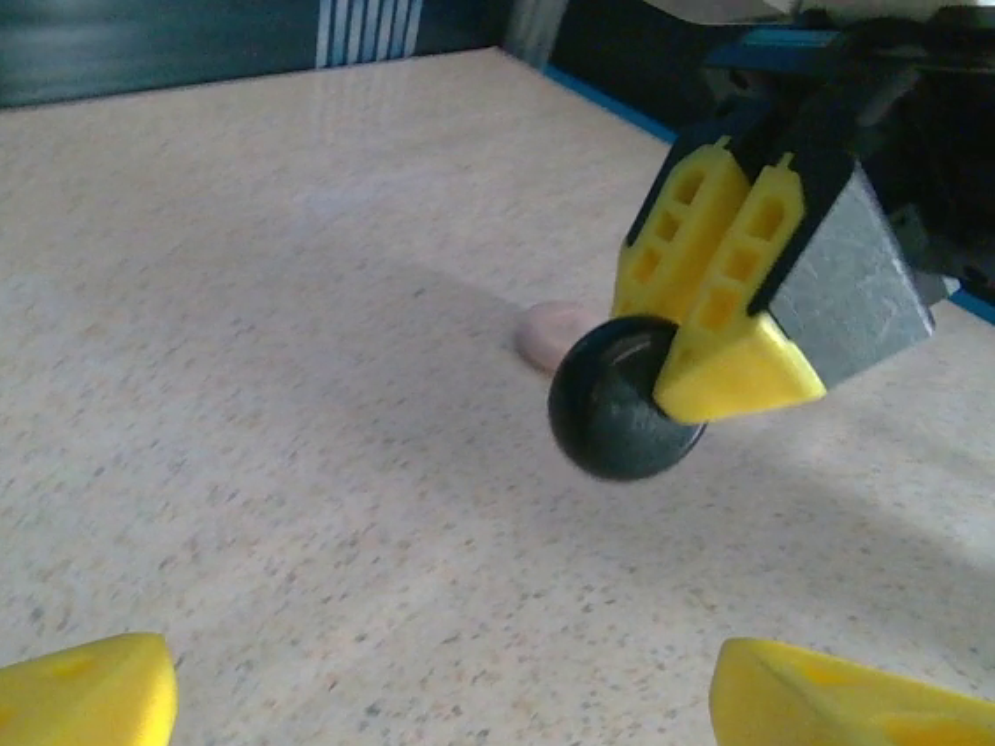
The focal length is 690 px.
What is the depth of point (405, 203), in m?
0.472
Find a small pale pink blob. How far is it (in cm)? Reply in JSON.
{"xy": [551, 333], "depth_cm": 37.0}
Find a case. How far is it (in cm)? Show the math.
Location: (623, 407)
Edge pixels: (599, 325), (641, 478)
Span in pixels = √((641 − 599)² + (478 − 325)²) = 159 px
Real span ≈ 4.5 cm
Distance = focal length × real span ÷ span in pixels = 690 × 4.5 ÷ 159 = 19.5 cm
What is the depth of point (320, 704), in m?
0.229
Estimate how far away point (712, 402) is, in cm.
18.0
